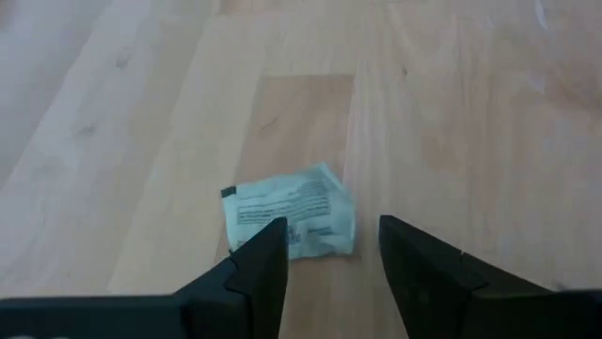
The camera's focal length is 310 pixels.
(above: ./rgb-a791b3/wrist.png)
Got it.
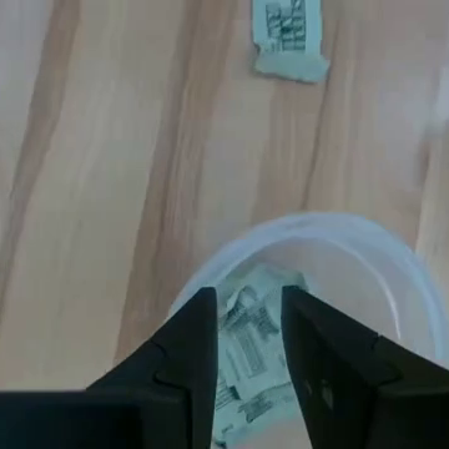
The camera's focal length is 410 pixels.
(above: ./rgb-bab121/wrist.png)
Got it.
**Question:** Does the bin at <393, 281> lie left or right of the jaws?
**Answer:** right

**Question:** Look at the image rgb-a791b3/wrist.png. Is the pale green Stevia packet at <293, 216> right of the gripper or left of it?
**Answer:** left

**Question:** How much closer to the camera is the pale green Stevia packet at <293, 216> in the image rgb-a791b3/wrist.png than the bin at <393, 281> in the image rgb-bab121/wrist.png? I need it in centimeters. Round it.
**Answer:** 9

